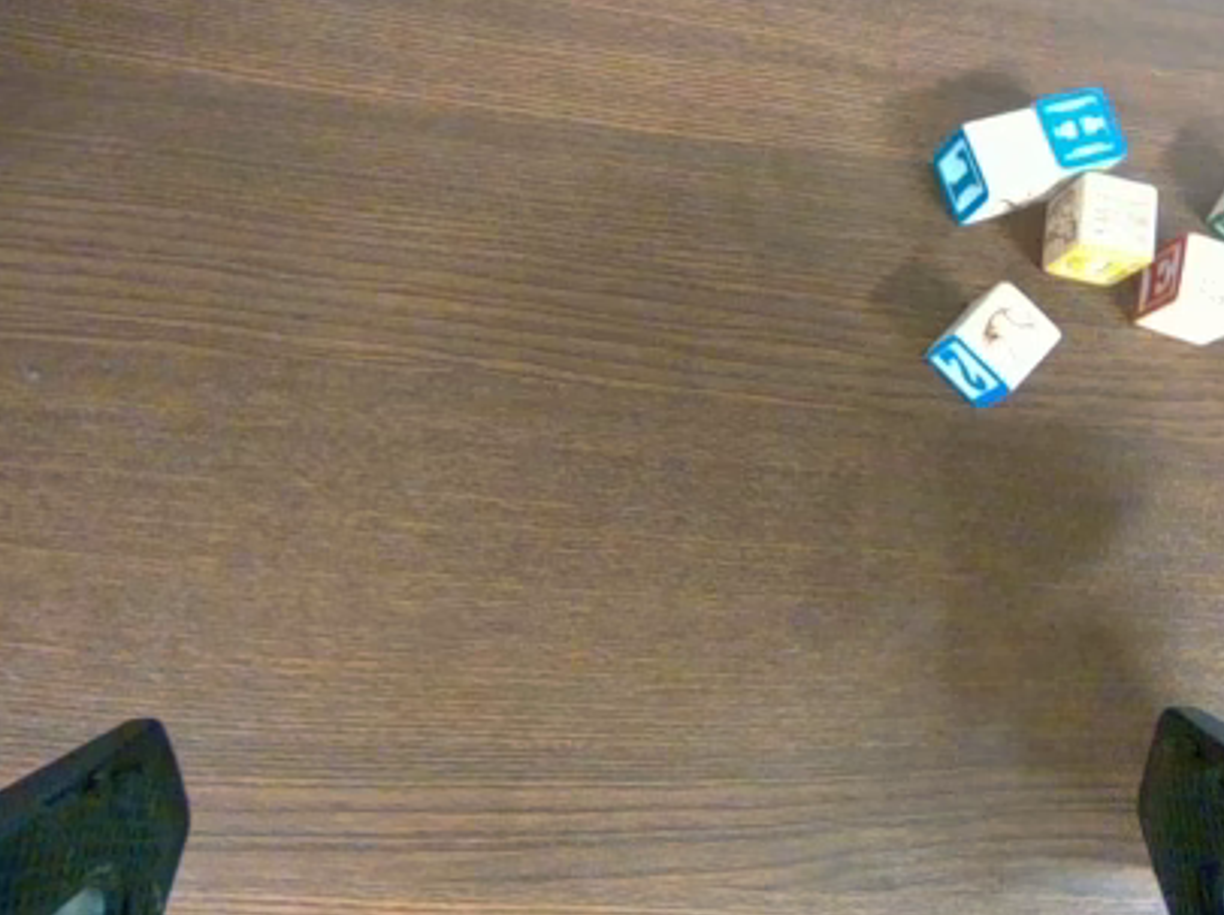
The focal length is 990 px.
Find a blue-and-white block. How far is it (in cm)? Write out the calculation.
Position in the image: (1013, 152)
Edges: (940, 186), (1114, 117)
Apparent span = sqrt((1114 - 940)**2 + (186 - 117)**2) = 187 px
Actual span ~ 7.1 cm
Depth = focal length * actual span / apparent span = 990 * 7.1 / 187 = 37.6 cm
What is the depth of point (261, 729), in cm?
32.0
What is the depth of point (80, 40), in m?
0.363
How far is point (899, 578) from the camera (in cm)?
36.0
